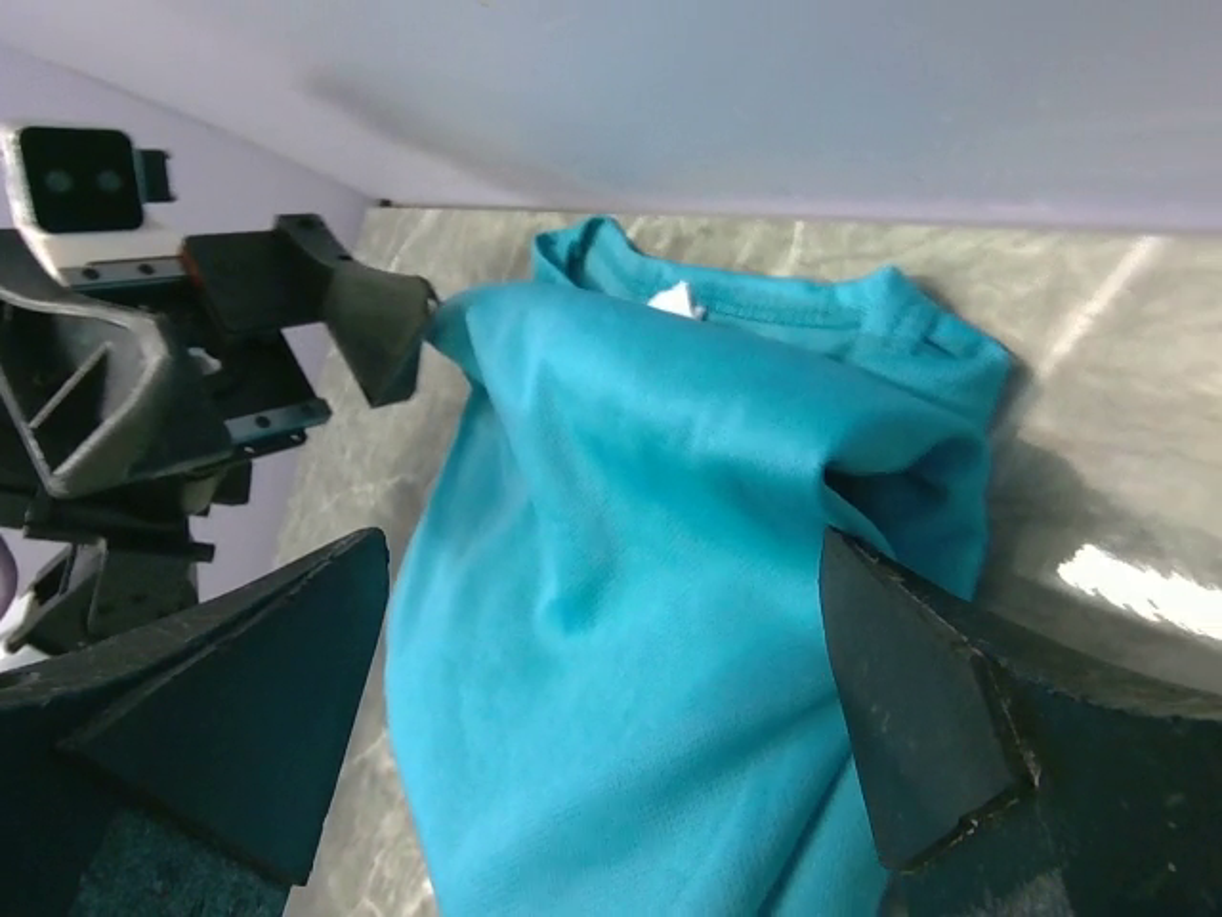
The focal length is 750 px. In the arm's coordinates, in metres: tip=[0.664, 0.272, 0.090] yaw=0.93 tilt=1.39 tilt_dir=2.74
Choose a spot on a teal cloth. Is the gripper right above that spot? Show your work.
Teal cloth: pixel (617, 725)
Where the gripper would land: (747, 577)
Gap right in the picture: about -0.040 m
Gap up in the picture: about -0.030 m
Picture right, in the arm's axes = (cos(yaw), sin(yaw)) = (cos(0.93), sin(0.93)) = (0.598, 0.802)
Picture up, in the arm's axes = (-sin(yaw), cos(yaw)) = (-0.802, 0.598)
Move = gap right * picture right + gap up * picture up = -0.040 * (0.598, 0.802) + (-0.030) * (-0.802, 0.598) = (0.000, -0.050) m
Goal = tip + move = (0.664, 0.272) + (0.000, -0.050) = (0.664, 0.222) m
Distance to move = sqrt(0.000^2 + (-0.050)^2) = 0.050 m
Lined up (within 0.02 m)? 0.050 >= 0.02, so no
